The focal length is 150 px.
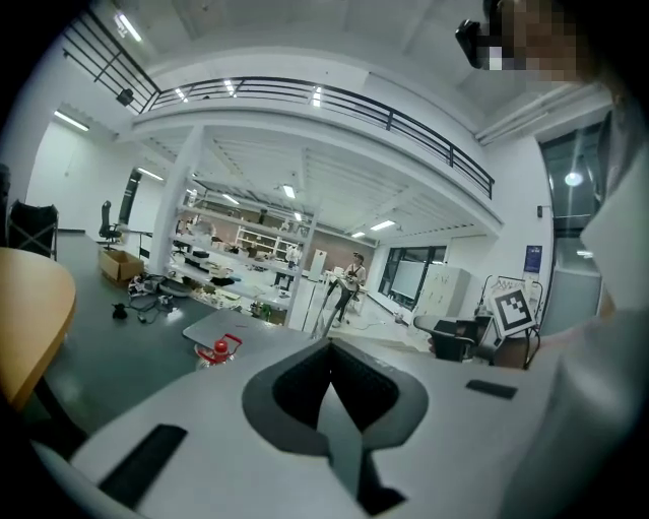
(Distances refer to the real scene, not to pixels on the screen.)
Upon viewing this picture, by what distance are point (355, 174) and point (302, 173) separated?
1.003 m

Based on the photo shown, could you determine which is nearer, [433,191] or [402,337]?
[433,191]

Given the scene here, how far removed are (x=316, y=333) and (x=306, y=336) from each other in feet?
0.380

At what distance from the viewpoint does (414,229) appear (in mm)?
4173

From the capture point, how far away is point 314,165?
2.634 metres

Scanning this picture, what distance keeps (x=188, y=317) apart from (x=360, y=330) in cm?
300.5

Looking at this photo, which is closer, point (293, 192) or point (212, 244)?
point (212, 244)

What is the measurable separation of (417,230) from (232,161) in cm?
537.0

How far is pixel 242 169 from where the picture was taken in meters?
3.383

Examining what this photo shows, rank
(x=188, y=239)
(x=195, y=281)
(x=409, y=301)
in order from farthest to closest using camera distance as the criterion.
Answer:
(x=409, y=301), (x=195, y=281), (x=188, y=239)

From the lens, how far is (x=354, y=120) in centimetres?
151.3

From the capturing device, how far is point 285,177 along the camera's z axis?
11.057ft

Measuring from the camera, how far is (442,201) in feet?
6.404

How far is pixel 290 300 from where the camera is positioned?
1.798 m

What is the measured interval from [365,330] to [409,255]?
11.050 ft

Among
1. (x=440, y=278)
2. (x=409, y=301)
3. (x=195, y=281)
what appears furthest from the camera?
(x=409, y=301)

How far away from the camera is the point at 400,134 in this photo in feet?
6.251

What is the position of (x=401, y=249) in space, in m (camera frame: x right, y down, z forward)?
(2.724, -0.367, 5.070)

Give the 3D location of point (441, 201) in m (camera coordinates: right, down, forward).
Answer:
(1.811, -0.913, 1.964)

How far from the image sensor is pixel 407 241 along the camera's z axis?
4.801 meters

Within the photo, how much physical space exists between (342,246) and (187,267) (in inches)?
180.98

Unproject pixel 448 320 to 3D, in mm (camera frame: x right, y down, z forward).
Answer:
(198, 97, 195)

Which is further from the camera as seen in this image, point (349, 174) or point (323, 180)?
point (323, 180)
